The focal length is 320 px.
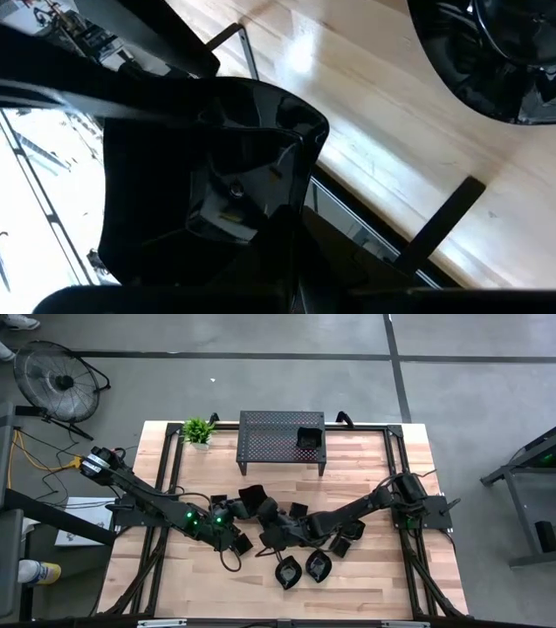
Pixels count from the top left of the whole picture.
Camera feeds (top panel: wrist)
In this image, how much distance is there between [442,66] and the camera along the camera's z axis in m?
0.176

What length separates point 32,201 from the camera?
3.190 m

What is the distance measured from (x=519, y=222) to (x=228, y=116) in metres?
0.250

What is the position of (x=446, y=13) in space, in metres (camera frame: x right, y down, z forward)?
(0.082, -0.070, 0.159)

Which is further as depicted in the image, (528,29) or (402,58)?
(402,58)

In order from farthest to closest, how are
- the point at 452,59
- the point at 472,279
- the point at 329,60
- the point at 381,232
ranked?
1. the point at 381,232
2. the point at 472,279
3. the point at 329,60
4. the point at 452,59

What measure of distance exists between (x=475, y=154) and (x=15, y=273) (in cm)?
390.1

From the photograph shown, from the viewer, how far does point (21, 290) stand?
2.870m

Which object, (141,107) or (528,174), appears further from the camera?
(528,174)

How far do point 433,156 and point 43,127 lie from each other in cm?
429.8

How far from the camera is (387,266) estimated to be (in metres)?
0.065

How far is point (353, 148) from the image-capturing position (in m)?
0.383

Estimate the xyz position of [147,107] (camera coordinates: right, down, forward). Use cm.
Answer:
(-4.7, -1.8, 11.3)

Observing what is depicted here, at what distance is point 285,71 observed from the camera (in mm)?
390

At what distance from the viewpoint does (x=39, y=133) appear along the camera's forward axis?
349.4 centimetres

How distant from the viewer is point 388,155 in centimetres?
33.0

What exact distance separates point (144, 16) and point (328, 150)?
0.358 meters

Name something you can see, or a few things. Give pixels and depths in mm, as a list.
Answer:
- glossy black mini plate [238,173]: 125 mm
